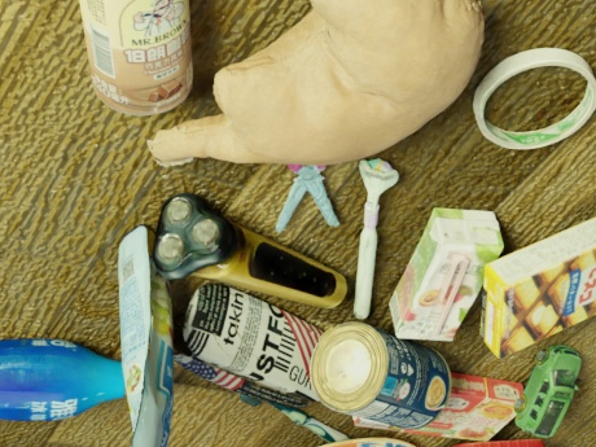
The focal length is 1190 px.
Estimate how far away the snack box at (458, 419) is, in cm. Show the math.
Edge pixels: (355, 416), (498, 432)
Real size parallel to the image plane ≈ 13.5 cm
Size in the image = sqrt((498 - 355)^2 + (432 - 416)^2) = 144 px
Depth = focal length * real size / size in the image = 1190 * 13.5 / 144 = 111.6 cm
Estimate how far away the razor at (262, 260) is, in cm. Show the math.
Edge pixels: (153, 243), (345, 278)
Real size parallel to the image plane ≈ 14.3 cm
Size in the image = sqrt((345 - 153)^2 + (278 - 243)^2) = 195 px
Depth = focal length * real size / size in the image = 1190 * 14.3 / 195 = 87.3 cm
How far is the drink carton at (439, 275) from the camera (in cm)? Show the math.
Edge pixels: (476, 209), (413, 339)
Real size parallel to the image plane ≈ 11.4 cm
Size in the image = sqrt((476 - 413)^2 + (339 - 209)^2) = 144 px
Depth = focal length * real size / size in the image = 1190 * 11.4 / 144 = 94.2 cm
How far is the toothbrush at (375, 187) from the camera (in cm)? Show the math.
Edge pixels: (374, 157), (368, 317)
Real size parallel to the image plane ≈ 12.2 cm
Size in the image = sqrt((374 - 368)^2 + (317 - 157)^2) = 160 px
Depth = focal length * real size / size in the image = 1190 * 12.2 / 160 = 90.7 cm
